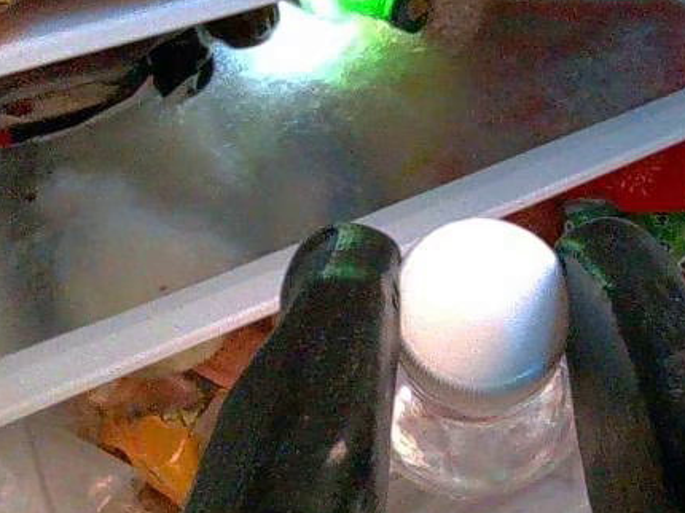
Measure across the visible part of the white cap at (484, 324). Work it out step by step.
Real size ≈ 2.9 cm
Opposite edges: (481, 218), (488, 414)
Size in pixels = sqrt((488 - 481)^2 + (414 - 218)^2) = 196 px
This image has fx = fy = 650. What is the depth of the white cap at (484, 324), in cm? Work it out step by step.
Distance from the camera = focal length * real size / size in pixels = 650 * 2.9 / 196 = 9.6 cm
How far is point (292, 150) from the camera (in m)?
0.437
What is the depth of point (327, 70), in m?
0.503
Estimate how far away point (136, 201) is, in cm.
41.6
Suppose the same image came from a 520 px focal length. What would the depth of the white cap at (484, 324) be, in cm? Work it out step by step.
Distance from the camera = focal length * real size / size in pixels = 520 * 2.9 / 196 = 7.7 cm
